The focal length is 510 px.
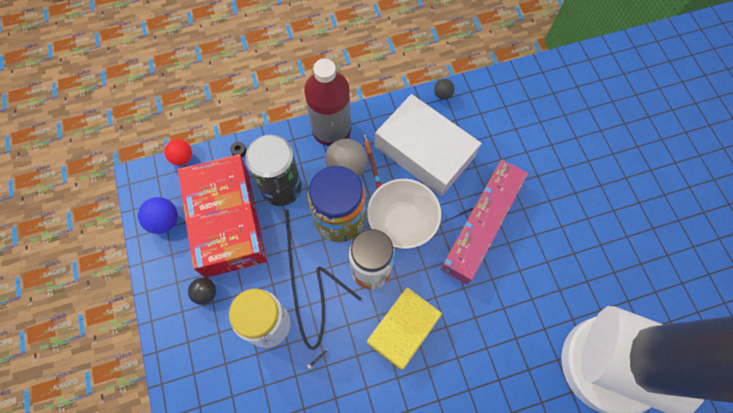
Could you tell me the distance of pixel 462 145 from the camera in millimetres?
804

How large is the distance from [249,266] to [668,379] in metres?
0.559

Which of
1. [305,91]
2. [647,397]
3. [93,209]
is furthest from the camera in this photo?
[93,209]

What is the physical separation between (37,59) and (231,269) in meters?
1.785

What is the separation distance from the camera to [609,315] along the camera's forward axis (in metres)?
0.651

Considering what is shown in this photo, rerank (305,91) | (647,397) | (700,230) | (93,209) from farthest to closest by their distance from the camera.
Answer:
(93,209)
(700,230)
(305,91)
(647,397)

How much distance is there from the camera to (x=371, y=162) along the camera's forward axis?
83.9 centimetres

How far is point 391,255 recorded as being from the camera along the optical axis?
2.199 feet

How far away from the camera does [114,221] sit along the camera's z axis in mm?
1776

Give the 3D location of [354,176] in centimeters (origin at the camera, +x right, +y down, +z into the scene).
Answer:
(-1.6, -4.1, 70.4)

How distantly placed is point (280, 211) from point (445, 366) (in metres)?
0.345

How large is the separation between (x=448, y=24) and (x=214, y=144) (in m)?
1.505

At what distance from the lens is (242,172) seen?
773 millimetres

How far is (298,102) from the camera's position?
1.949 metres

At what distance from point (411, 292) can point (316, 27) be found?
160.9cm

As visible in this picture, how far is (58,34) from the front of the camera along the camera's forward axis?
6.741 feet

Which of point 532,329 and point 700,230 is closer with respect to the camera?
point 532,329

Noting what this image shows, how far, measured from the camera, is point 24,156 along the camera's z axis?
1863 millimetres

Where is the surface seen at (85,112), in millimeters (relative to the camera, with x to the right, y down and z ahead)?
(-1059, -353, 1928)

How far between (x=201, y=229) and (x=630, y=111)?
2.415 feet

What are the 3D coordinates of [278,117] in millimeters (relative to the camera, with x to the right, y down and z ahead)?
(-331, -334, 1926)

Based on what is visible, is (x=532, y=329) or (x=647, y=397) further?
(x=532, y=329)

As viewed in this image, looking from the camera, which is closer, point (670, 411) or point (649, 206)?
point (670, 411)
